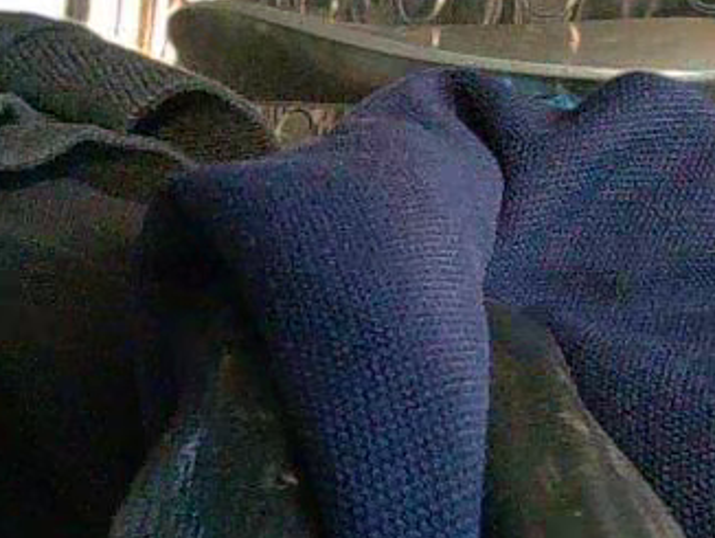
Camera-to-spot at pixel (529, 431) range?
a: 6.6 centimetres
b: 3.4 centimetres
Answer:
a
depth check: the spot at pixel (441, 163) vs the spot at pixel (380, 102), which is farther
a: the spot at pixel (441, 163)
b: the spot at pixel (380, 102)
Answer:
b
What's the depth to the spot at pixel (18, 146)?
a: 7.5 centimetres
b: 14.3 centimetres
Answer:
b
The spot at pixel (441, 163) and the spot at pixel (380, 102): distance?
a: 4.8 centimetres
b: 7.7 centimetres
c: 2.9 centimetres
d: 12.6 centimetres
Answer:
c
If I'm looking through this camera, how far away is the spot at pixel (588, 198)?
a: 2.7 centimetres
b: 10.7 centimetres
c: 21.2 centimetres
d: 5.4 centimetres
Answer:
b
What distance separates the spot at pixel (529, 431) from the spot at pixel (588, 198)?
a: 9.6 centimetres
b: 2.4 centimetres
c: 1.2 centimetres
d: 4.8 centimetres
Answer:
d
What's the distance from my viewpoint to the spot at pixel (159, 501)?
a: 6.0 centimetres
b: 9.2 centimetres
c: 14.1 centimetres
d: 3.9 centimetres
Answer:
a
